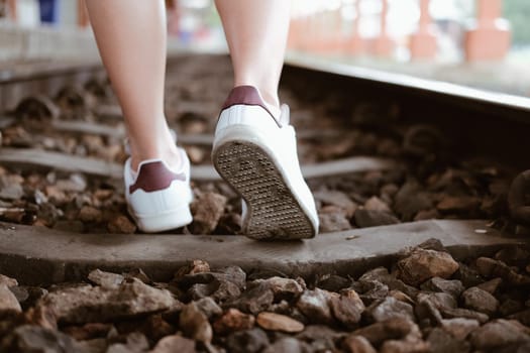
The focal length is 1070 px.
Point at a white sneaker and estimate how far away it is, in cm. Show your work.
Pixel: (262, 168)
Edge pixels: (232, 90), (291, 237)
Apparent span = sqrt((291 - 232)**2 + (237 - 90)**2) = 158 px
Physical span ~ 18.9 cm
Distance from the camera = focal length * physical span / apparent span = 1070 * 18.9 / 158 = 128.0 cm
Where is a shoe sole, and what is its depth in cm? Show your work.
Pixel: (261, 193)
Edge pixels: (226, 141), (295, 238)
Apparent span = sqrt((295 - 226)**2 + (238 - 141)**2) = 119 px
Physical span ~ 14.3 cm
Distance from the camera = focal length * physical span / apparent span = 1070 * 14.3 / 119 = 128.6 cm
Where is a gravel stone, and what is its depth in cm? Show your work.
Pixel: (106, 302)
Edge pixels: (39, 305), (172, 298)
Apparent span = sqrt((172 - 39)**2 + (305 - 298)**2) = 133 px
Physical span ~ 14.0 cm
Distance from the camera = focal length * physical span / apparent span = 1070 * 14.0 / 133 = 112.6 cm
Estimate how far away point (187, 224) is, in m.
1.46
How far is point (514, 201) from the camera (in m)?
1.44
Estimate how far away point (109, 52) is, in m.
1.37
